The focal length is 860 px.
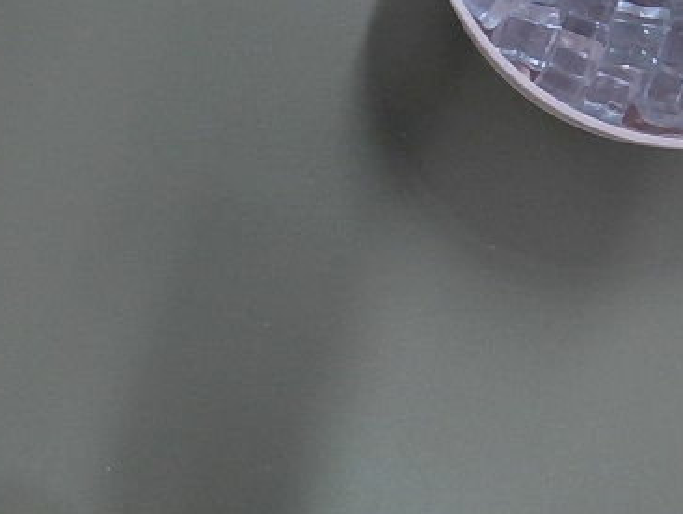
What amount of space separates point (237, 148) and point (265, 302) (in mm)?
73

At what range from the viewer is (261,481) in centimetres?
40.2

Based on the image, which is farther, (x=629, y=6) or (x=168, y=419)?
(x=168, y=419)

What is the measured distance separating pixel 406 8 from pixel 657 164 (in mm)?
140

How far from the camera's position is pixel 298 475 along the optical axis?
0.401m

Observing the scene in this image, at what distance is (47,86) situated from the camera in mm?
412

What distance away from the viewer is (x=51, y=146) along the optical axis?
41.1 centimetres

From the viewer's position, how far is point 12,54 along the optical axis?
413 mm

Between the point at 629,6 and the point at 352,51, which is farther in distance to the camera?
the point at 352,51

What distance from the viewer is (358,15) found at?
405 millimetres

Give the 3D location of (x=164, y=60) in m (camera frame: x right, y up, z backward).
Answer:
(-0.082, 0.092, -0.409)

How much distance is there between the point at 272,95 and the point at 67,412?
0.566ft

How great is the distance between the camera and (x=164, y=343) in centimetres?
40.6

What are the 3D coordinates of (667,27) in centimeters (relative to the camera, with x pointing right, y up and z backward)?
(13.4, 9.5, -34.1)

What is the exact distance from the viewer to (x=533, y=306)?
15.63 inches

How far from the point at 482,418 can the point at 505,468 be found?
0.083 ft

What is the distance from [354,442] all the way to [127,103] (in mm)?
189

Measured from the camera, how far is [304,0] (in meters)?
0.407

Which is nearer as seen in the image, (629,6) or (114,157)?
(629,6)

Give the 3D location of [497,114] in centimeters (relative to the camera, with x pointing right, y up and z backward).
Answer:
(7.4, 6.7, -40.0)

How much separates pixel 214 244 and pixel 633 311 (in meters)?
0.198
